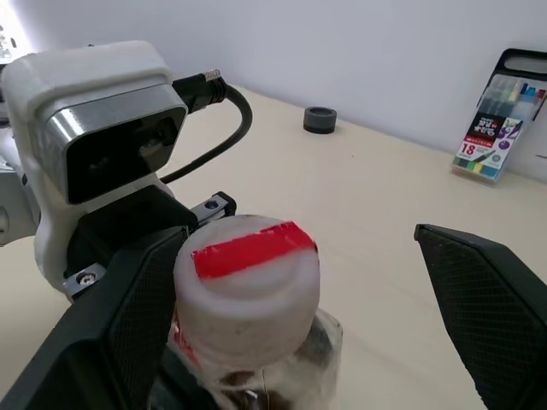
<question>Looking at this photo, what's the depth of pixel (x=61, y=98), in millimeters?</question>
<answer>91 mm</answer>
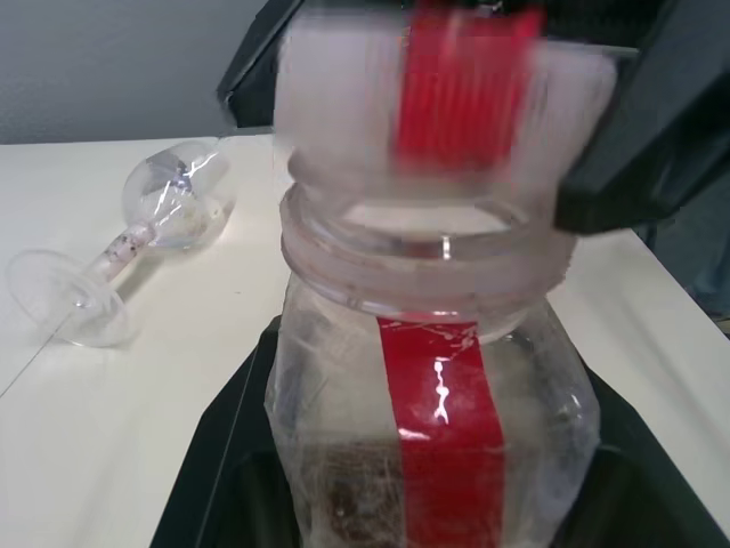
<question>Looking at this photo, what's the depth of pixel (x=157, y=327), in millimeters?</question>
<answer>275 mm</answer>
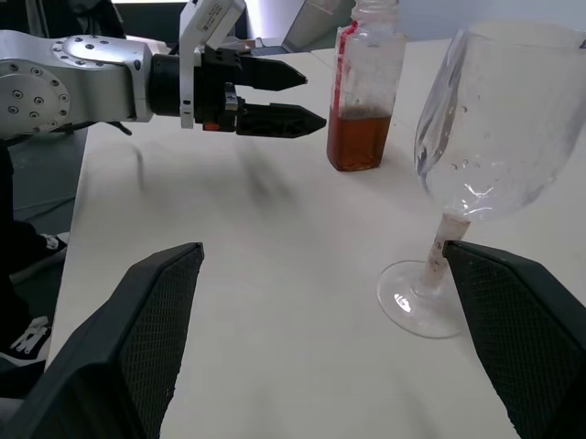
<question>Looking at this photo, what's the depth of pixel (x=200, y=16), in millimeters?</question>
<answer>232 mm</answer>
